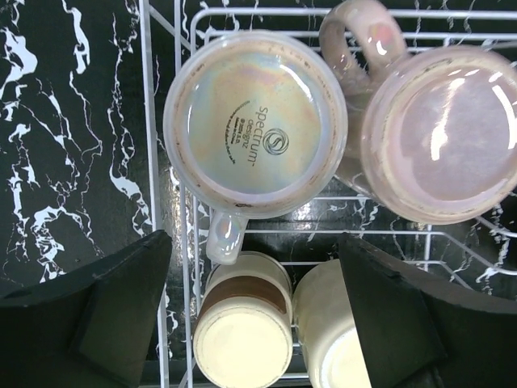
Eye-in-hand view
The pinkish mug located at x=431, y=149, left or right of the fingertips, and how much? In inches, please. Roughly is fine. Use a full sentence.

The left/right gap between the gripper fingers and the pinkish mug located at x=431, y=149 measures 3in to the right.

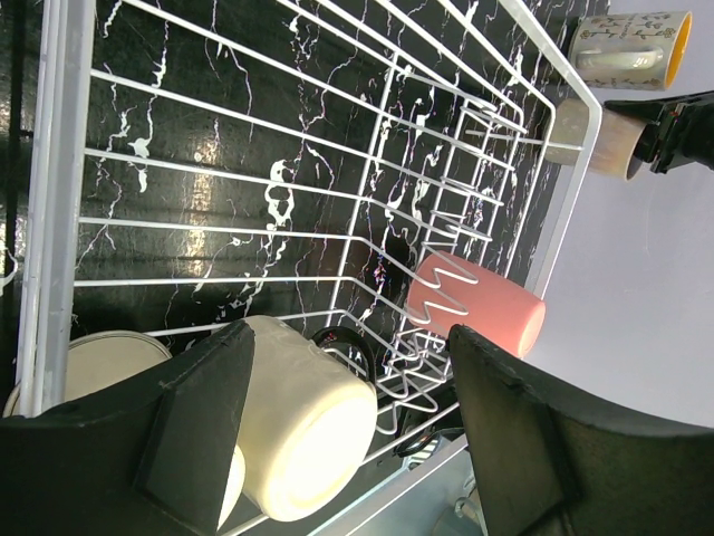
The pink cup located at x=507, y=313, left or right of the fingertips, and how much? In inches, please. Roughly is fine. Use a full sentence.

The left/right gap between the gripper fingers and the pink cup located at x=507, y=313 measures 5in to the right.

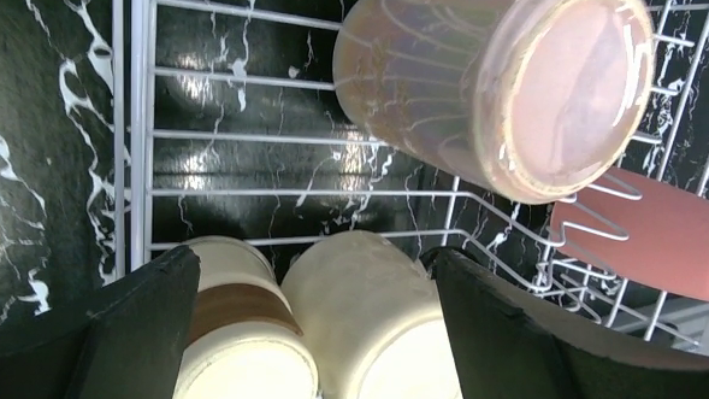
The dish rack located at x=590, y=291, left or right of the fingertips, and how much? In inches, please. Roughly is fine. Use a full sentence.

The left/right gap between the gripper fingers and the dish rack located at x=590, y=291 measures 9in to the right.

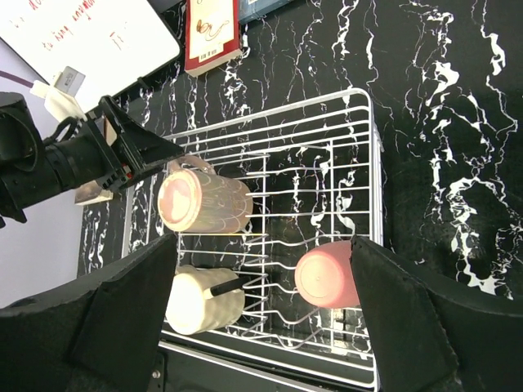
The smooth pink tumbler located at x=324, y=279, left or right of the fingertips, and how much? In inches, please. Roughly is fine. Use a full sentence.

The left/right gap between the gripper fingers and the smooth pink tumbler located at x=324, y=279 measures 2in to the right.

